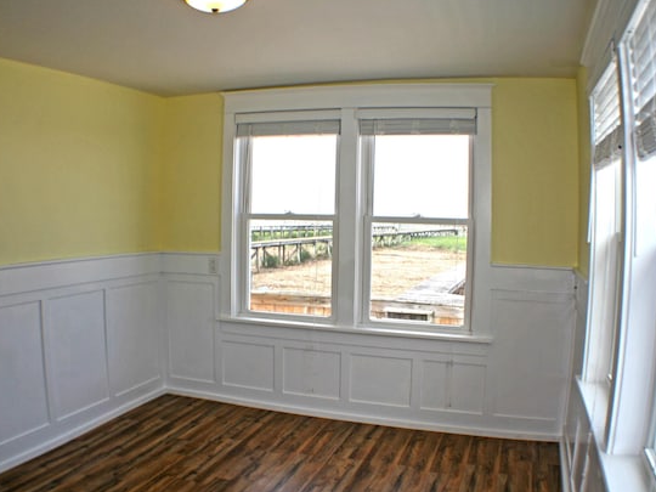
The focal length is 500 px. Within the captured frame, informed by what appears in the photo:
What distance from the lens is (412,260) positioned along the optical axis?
149 inches

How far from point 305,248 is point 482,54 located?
189cm

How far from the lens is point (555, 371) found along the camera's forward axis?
11.5ft

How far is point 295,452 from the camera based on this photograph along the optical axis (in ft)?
11.0

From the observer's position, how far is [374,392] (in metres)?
3.83

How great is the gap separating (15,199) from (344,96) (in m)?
2.35

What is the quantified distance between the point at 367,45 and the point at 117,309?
269 centimetres

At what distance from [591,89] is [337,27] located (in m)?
1.29

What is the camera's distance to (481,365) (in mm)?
3627

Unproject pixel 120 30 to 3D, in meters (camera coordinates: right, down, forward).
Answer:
(-1.08, -1.12, 2.58)

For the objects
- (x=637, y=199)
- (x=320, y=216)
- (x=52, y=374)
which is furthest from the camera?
(x=320, y=216)

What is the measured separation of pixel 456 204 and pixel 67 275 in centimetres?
281

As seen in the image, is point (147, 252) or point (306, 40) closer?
point (306, 40)

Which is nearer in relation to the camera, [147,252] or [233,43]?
[233,43]

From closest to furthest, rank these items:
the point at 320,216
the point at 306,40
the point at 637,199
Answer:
the point at 637,199, the point at 306,40, the point at 320,216

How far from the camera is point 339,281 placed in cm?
387

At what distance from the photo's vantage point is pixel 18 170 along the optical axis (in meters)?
3.15

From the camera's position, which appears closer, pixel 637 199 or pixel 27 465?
pixel 637 199

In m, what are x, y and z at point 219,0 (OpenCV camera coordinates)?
(-0.46, -1.05, 2.12)

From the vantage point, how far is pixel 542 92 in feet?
11.4

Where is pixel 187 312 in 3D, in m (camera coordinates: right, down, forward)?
(-1.20, 0.57, 4.26)

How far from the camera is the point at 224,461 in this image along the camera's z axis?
10.5 feet

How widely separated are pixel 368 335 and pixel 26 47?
114 inches
